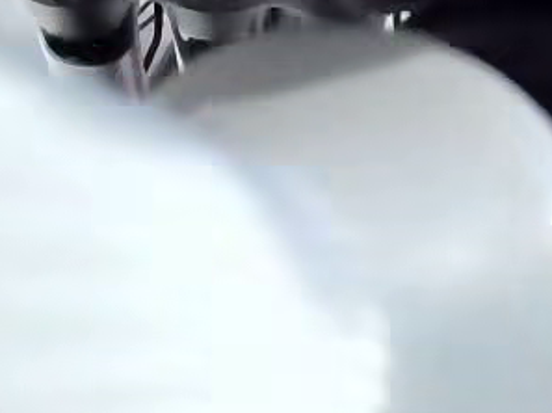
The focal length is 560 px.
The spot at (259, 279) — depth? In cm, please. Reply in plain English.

Along the camera's viewing axis, the spot at (259, 279) is 5.2 centimeters out.

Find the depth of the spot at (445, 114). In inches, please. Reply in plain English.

The spot at (445, 114) has a depth from the camera of 2.4 inches.

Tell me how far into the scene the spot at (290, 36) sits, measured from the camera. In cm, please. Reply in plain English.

From the viewpoint of this photo, the spot at (290, 36) is 7.6 centimeters away.

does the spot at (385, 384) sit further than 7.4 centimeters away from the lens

nope

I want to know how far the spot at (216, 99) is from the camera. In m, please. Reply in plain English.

The spot at (216, 99) sits 0.076 meters from the camera.

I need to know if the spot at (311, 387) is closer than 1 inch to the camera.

nope

